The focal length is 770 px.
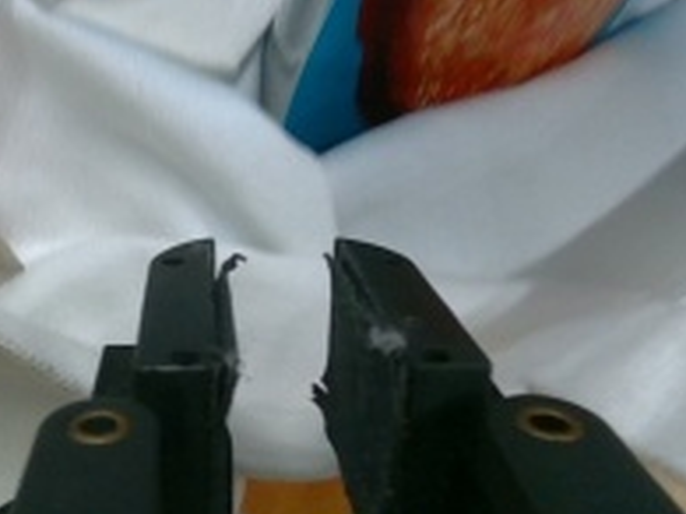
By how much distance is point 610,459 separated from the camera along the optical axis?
0.069 metres

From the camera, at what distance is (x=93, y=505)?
5.8cm

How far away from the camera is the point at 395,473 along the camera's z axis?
3.02 inches

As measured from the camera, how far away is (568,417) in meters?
0.075

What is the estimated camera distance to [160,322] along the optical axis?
8.3cm

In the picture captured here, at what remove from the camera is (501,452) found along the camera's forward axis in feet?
0.228

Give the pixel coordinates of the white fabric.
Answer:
(51, 93)
